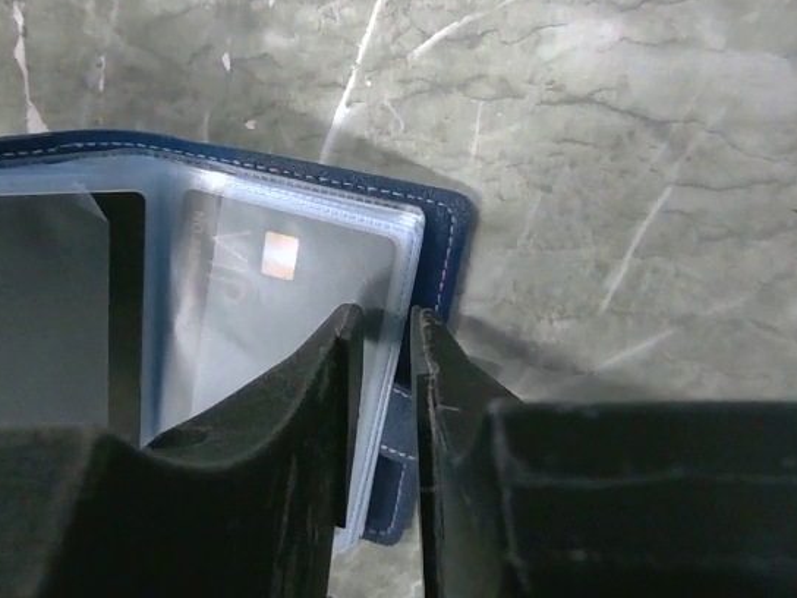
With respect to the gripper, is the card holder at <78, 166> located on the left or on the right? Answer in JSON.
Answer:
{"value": "left"}
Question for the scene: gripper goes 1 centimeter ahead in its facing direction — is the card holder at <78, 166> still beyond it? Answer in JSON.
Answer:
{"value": true}
